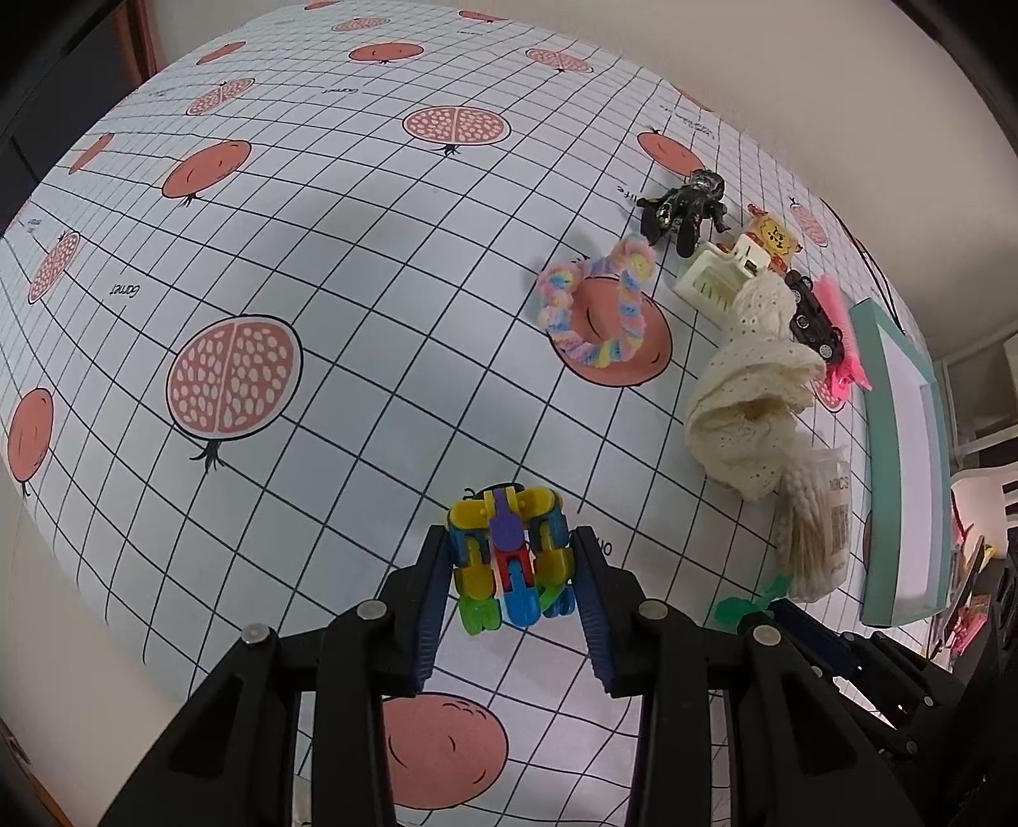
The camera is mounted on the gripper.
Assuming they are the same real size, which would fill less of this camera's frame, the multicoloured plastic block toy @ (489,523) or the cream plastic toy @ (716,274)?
the cream plastic toy
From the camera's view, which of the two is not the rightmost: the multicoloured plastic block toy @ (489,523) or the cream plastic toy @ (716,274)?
the multicoloured plastic block toy
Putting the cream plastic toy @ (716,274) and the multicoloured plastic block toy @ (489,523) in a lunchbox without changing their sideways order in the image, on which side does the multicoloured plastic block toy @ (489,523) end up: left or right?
left
